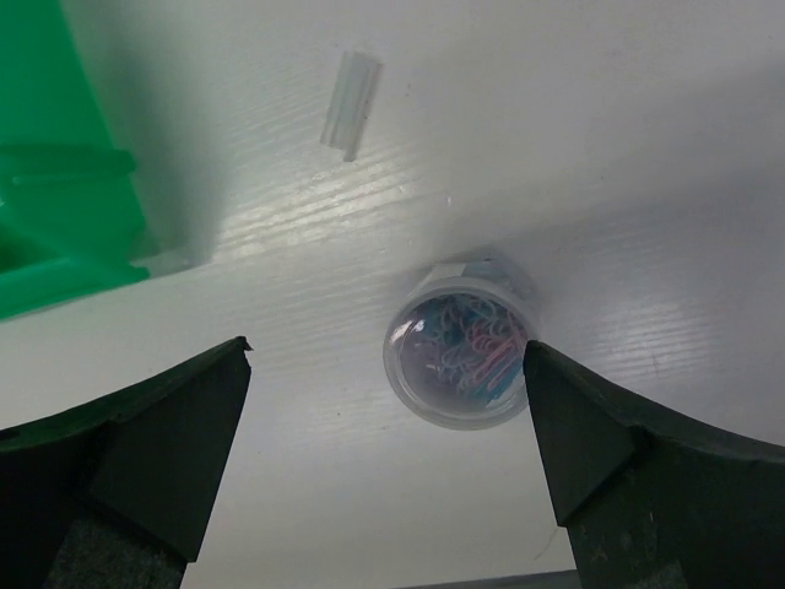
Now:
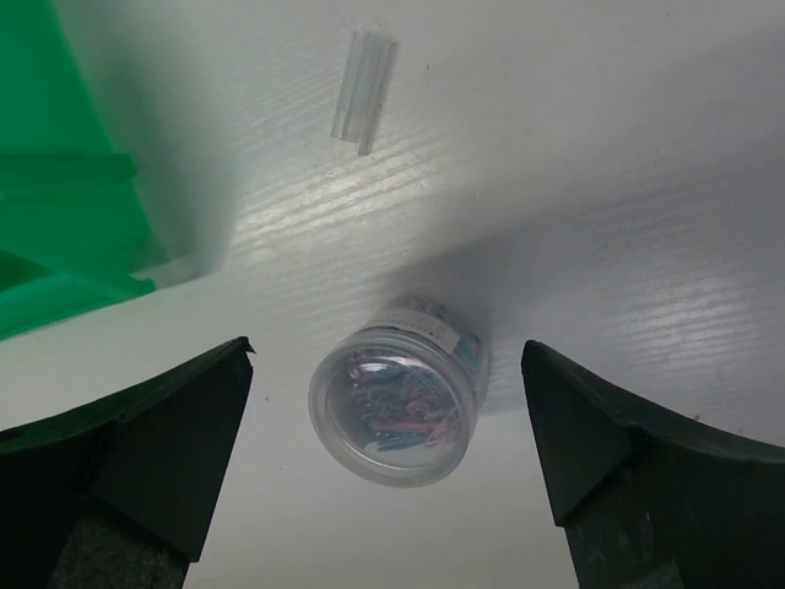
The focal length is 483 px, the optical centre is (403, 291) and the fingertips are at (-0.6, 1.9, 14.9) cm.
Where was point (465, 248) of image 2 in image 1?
[438, 248]
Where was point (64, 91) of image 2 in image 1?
[74, 90]
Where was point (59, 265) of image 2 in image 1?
[65, 250]
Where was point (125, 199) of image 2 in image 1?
[124, 192]
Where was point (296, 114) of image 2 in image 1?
[289, 122]
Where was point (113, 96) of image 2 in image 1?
[117, 97]
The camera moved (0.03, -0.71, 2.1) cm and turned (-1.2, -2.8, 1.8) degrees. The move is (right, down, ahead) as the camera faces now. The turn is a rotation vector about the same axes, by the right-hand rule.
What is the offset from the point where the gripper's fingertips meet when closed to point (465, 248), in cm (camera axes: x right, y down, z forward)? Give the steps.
In image 1: (438, 248)
Lens distortion: small
Corrected for the turn = (438, 248) rotated by (1.2, 2.8, -1.8) degrees = (460, 236)
Parallax in y = 236 - 248 = -12 px
Pixels from centre = 236 - 291 = -55 px
Depth = (focal length * move down - pixels from centre * move ahead) / parallax = (483 * (-0.71) - (-55) * 2.1) / (-12) = (-342.93 - (-115.5)) / (-12) = -227.43 / (-12) = 19.0 cm
Right of the camera = (x - centre x) * depth / focal length = (465 - 403) * 19.0 / 483 = 2.4 cm
Down from the camera = (y - centre y) * depth / focal length = (248 - 291) * 19.0 / 483 = -1.7 cm
From the fingertips = (right, down, depth) - fingertips = (2.4, -1.7, 19.0) - (-0.6, 1.9, 14.9) = (3.0, -3.6, 4.1) cm
Between the fingers? no
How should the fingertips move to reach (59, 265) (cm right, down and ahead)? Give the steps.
In image 1: (65, 250)
Lens distortion: small
Corrected for the turn = (65, 250) rotated by (1.2, 2.8, -1.8) degrees = (97, 251)
Parallax in x = 97 - 59 = 38 px
Pixels from centre = 97 - 403 = -306 px
Depth = (focal length * move right - pixels from centre * move ahead) / parallax = (483 * 0.03 - (-306) * 2.1) / 38 = (14.49 - (-642.6)) / 38 = 657.09 / 38 = 17.3 cm
Right of the camera ~ -12.5 cm
Down from the camera ~ -0.9 cm
From the fingertips = (right, down, depth) - fingertips = (-12.5, -0.9, 17.3) - (-0.6, 1.9, 14.9) = (-11.9, -2.8, 2.4) cm
Between the fingers? no
